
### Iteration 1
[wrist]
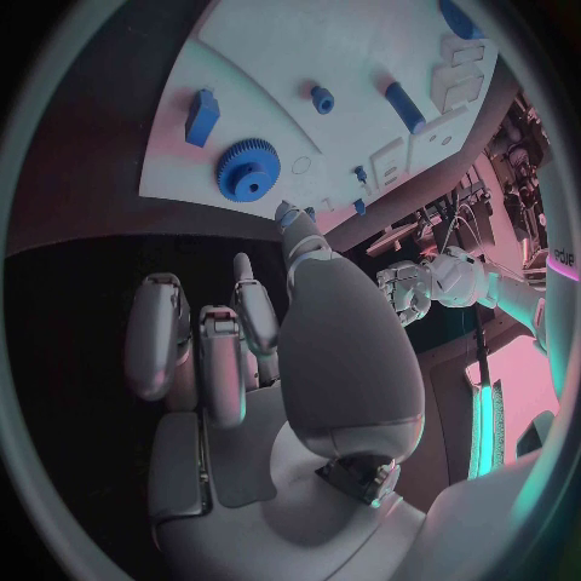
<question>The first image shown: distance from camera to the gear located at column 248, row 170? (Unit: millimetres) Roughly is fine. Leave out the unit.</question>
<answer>122</answer>
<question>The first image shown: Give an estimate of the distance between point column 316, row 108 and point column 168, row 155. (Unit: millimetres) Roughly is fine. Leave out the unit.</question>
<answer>113</answer>

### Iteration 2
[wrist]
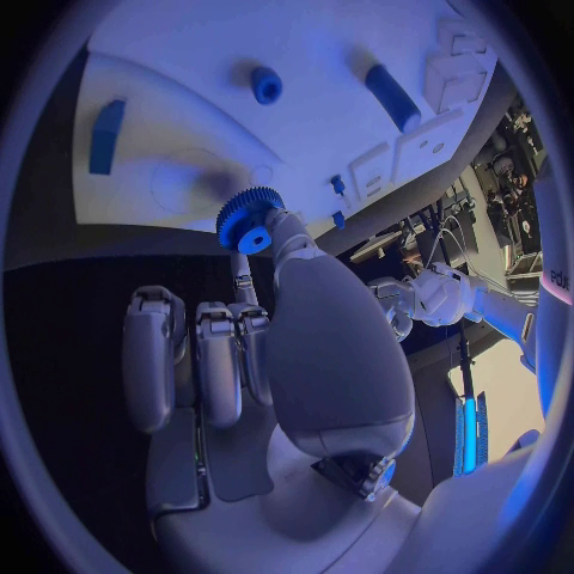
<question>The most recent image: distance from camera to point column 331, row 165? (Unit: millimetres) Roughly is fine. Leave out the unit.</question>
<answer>154</answer>
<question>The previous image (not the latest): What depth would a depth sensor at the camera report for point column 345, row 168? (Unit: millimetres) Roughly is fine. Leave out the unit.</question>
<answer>194</answer>

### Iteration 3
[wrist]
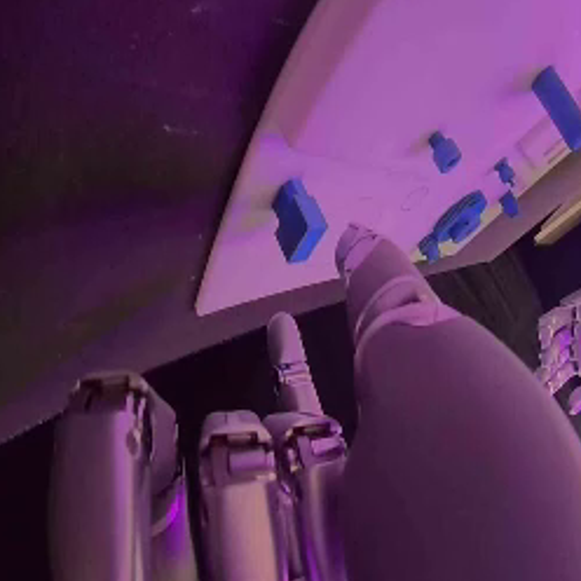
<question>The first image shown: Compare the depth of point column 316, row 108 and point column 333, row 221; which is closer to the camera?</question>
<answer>point column 316, row 108</answer>
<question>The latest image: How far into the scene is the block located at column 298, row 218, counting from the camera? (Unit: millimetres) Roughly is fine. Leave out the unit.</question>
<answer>136</answer>
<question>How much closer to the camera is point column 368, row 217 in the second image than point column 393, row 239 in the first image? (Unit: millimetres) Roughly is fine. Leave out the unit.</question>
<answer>1048</answer>
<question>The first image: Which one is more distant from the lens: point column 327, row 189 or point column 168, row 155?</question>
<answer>point column 327, row 189</answer>
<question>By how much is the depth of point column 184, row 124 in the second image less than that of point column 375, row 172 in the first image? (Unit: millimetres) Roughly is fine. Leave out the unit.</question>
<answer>145</answer>
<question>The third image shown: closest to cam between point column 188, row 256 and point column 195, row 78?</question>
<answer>point column 195, row 78</answer>
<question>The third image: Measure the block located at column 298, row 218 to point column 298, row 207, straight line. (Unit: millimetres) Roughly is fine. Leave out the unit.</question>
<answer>4</answer>
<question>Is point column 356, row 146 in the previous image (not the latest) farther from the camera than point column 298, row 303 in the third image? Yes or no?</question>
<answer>no</answer>
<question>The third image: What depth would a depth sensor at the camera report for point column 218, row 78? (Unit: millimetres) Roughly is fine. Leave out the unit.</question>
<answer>97</answer>
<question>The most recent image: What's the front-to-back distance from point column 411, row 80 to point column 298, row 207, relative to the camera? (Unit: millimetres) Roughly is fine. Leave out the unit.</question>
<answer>29</answer>
